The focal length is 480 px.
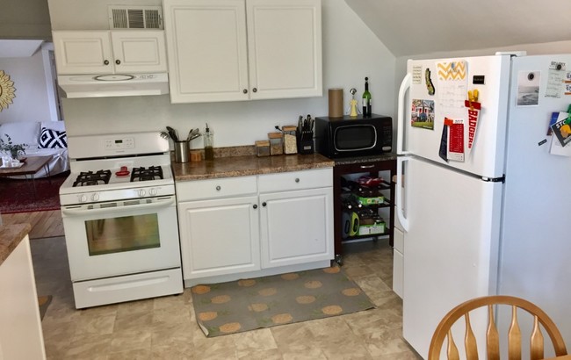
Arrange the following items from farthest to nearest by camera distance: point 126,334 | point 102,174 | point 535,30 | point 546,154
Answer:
point 102,174, point 126,334, point 535,30, point 546,154

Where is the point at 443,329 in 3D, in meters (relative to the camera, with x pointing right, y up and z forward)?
(0.45, -0.43, 1.36)

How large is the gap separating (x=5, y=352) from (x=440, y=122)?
1.91 m

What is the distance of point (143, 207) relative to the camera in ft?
10.4

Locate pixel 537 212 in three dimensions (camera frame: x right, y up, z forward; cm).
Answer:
(101, -13, 192)

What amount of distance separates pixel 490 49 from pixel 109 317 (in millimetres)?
2969

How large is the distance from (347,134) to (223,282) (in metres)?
1.48

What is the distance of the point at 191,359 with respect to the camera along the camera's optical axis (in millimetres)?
2645

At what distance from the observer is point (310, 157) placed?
12.4 feet

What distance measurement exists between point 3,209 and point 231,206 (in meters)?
3.67

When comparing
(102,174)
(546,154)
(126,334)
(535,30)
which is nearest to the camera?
(546,154)

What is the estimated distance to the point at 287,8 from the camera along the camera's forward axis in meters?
3.53

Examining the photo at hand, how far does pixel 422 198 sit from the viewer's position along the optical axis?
2.32 m

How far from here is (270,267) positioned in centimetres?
360

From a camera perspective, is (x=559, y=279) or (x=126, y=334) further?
(x=126, y=334)

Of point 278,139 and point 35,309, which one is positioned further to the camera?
point 278,139

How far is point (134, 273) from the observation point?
3273 mm

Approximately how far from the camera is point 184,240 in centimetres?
337

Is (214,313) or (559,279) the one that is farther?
(214,313)

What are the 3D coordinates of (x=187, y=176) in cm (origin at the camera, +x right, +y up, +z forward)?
(-67, 3, 327)

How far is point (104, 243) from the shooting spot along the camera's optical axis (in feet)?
10.5

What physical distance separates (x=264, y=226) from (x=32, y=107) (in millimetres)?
6644

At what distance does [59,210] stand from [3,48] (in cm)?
365
